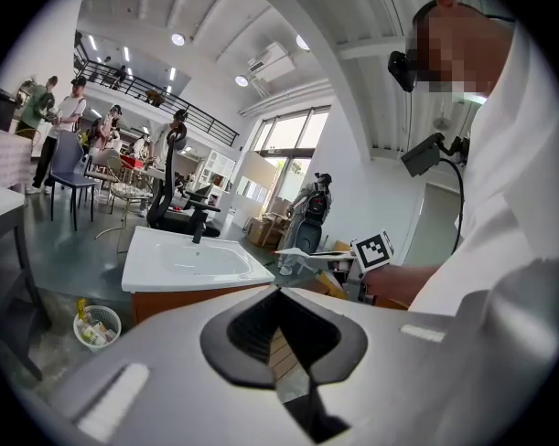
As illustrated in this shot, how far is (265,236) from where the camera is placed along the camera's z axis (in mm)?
2788

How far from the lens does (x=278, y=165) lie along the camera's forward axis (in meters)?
4.235

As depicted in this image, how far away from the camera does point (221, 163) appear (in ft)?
14.184

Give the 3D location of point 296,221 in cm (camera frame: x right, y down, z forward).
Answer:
(22.7, -1.8, 178.9)

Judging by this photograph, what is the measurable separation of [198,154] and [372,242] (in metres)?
6.570

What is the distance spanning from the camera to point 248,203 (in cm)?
353.2

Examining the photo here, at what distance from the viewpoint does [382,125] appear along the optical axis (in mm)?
1595

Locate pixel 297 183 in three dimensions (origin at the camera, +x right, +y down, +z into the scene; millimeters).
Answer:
(505, -1095, 3693)

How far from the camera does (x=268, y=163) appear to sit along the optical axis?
11.460ft

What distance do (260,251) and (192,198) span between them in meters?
1.512

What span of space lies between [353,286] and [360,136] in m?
2.428

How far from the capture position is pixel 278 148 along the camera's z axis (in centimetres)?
442.9

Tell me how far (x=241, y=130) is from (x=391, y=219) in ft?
22.520

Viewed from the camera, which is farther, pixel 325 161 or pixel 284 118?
pixel 284 118

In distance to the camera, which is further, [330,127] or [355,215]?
[330,127]

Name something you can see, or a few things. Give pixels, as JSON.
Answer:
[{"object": "squeegee", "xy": [305, 254]}]

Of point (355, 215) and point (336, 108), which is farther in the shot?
point (336, 108)

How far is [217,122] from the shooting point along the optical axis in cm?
486.8
